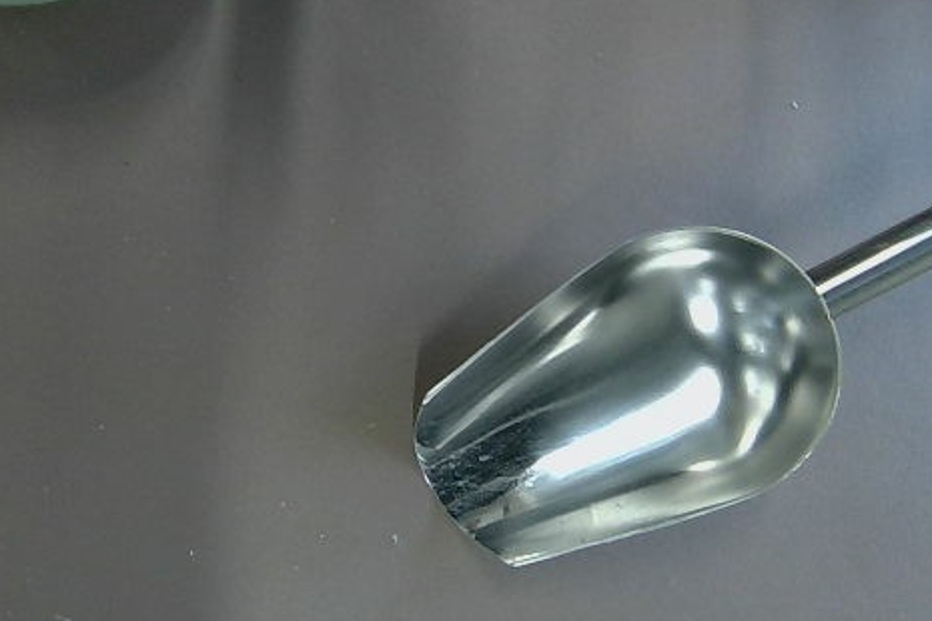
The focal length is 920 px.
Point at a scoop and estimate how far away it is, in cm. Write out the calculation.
Pixel: (634, 393)
Opposite edges: (699, 228), (782, 477)
Size in pixels = √((782 − 699)² + (477 − 228)²) = 262 px
Actual size ≈ 9.8 cm
Distance = focal length × actual size ÷ size in pixels = 920 × 9.8 ÷ 262 = 34.4 cm
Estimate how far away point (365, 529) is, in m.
0.376
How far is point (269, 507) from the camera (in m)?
0.373
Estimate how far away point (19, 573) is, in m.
0.367
